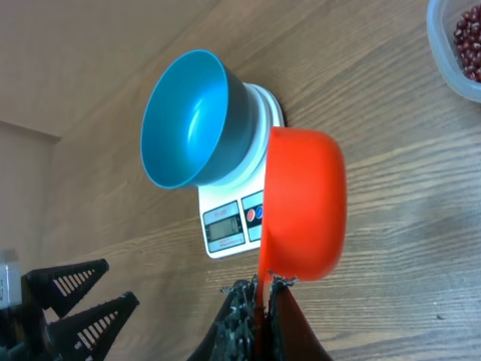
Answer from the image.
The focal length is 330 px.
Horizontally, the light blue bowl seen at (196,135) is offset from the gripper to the left.
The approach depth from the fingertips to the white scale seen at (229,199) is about 0.296 metres.
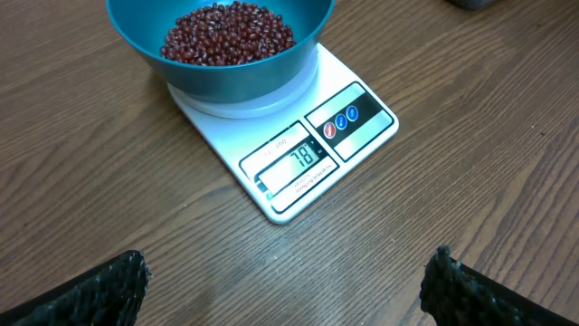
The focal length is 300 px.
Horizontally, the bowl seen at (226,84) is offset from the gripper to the left.
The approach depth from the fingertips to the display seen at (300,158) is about 0.156 metres.
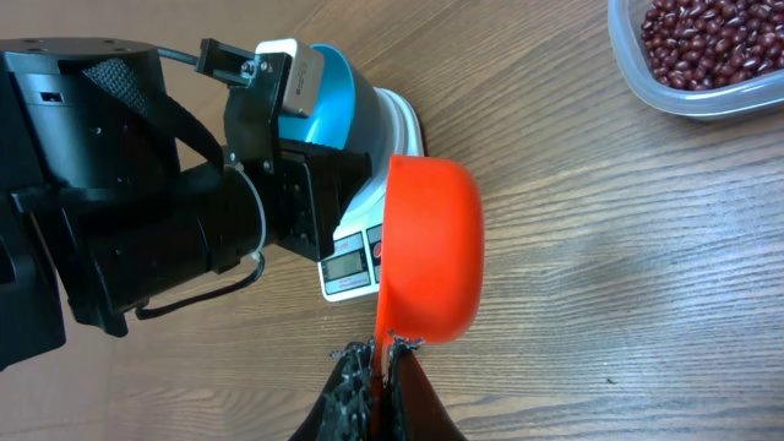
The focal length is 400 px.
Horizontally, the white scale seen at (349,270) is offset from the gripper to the left.
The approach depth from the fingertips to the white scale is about 0.282 metres.
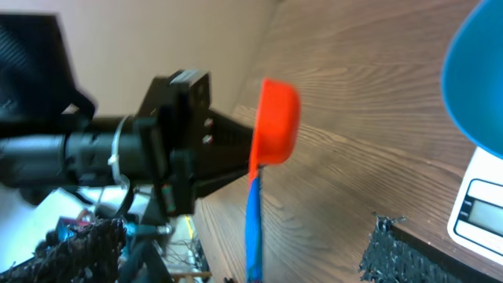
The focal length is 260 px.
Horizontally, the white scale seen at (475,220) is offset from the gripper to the right.
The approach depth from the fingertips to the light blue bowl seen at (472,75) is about 0.145 metres.
